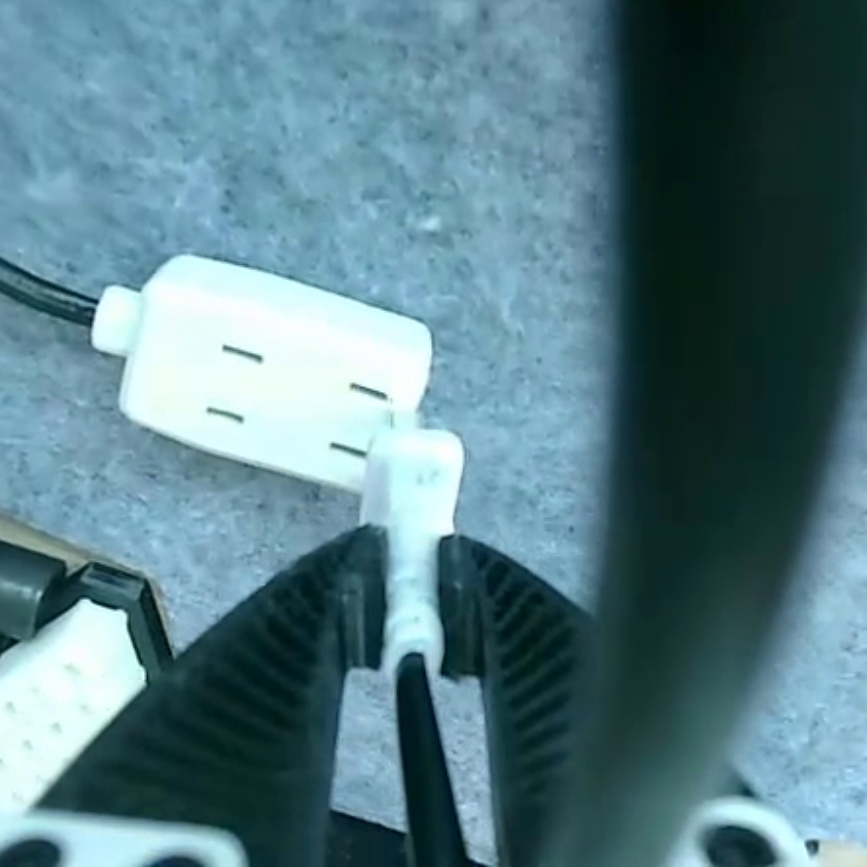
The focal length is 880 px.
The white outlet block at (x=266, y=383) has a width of 1.3 in.
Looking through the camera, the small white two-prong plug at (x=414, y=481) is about 5.4 in away.
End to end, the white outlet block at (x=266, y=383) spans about 2.2 in.
